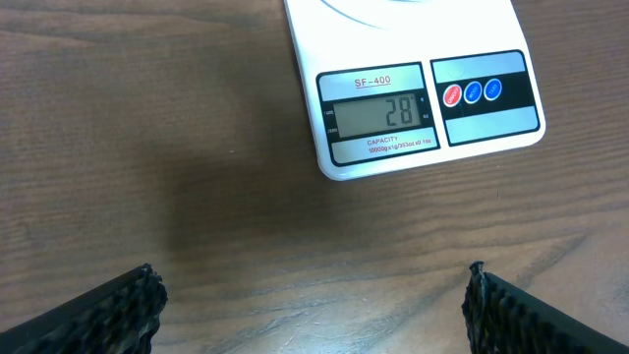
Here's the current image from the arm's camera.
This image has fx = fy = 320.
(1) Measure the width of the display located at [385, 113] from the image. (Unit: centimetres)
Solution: 1.9 centimetres
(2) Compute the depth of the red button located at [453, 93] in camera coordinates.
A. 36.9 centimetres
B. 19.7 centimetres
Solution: B. 19.7 centimetres
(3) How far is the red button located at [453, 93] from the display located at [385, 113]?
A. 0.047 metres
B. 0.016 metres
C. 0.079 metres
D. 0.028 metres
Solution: A. 0.047 metres
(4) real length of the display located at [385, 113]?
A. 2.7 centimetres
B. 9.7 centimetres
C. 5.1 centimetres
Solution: C. 5.1 centimetres
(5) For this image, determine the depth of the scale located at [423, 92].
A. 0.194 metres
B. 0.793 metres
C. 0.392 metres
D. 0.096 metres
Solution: A. 0.194 metres
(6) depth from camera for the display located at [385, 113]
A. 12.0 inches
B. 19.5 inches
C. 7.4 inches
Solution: C. 7.4 inches
